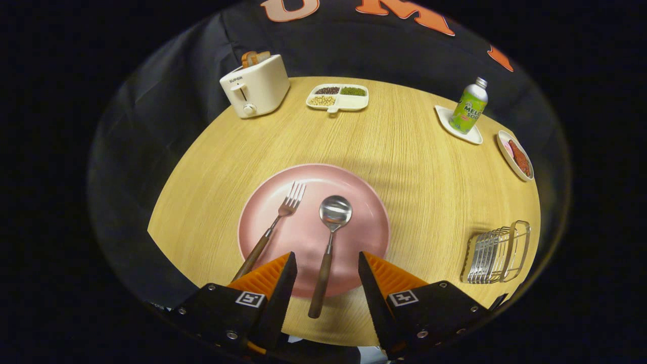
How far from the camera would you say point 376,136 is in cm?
31.9

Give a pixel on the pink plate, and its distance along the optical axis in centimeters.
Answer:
(364, 202), 23.9 centimeters

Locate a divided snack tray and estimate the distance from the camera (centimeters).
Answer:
[337,97], 37.7 centimeters

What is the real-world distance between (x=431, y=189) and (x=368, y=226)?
5.52 inches

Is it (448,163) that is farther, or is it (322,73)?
(322,73)

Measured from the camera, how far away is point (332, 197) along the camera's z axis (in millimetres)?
245

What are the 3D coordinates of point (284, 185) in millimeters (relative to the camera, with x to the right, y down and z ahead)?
(-67, -5, 254)

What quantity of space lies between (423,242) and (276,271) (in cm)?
21.2

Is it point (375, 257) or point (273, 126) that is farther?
point (273, 126)

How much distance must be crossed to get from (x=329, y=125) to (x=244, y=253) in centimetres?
32.9

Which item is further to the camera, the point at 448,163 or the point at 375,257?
the point at 448,163

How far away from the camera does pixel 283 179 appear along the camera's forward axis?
0.819 feet

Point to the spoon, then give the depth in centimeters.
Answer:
(328,242), 21.9 centimeters

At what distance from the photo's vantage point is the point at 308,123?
355 mm

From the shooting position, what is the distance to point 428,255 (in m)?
0.197

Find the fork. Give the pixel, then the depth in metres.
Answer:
(288, 206), 0.243 metres

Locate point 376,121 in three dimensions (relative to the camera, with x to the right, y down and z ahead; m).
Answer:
(0.114, -0.180, 0.344)

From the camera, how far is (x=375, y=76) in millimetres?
501

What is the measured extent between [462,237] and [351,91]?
0.486 m

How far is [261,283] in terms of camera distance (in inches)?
3.46

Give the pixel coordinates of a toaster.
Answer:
(254, 85)

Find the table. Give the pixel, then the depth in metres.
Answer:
(404, 151), 0.294 metres

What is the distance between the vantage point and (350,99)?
0.370m
